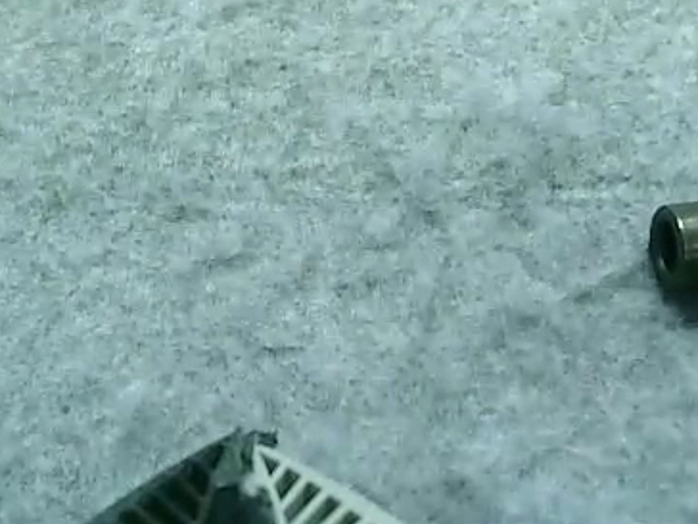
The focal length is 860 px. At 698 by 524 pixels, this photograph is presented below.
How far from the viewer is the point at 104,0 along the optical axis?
24.1 centimetres

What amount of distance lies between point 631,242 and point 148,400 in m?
0.111

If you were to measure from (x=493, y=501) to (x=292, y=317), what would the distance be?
0.058m

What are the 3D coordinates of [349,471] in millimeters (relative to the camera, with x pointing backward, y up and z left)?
(-173, -42, 0)

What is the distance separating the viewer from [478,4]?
232mm

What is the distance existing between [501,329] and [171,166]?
0.292ft

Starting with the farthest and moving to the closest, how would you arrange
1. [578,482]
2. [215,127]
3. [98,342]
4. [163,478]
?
1. [215,127]
2. [98,342]
3. [578,482]
4. [163,478]

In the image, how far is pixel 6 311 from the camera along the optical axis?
0.641 feet

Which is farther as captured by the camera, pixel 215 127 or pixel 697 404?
pixel 215 127

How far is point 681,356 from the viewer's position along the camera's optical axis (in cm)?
18.2

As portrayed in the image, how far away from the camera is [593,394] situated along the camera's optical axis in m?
0.179

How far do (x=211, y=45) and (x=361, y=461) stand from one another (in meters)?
0.119

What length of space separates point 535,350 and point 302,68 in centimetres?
9.5

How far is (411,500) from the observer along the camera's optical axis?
0.556ft

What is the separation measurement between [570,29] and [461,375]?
0.098 m

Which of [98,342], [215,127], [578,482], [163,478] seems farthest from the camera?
[215,127]

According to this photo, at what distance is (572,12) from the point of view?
22.9cm

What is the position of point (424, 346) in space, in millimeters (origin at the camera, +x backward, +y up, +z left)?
(-186, -18, -16)

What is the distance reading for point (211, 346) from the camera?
188mm

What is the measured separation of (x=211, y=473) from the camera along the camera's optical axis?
12.0 centimetres

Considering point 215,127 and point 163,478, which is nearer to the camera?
point 163,478

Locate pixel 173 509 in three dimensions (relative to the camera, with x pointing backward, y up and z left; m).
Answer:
(-0.109, -0.032, 0.023)

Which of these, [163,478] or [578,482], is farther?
[578,482]
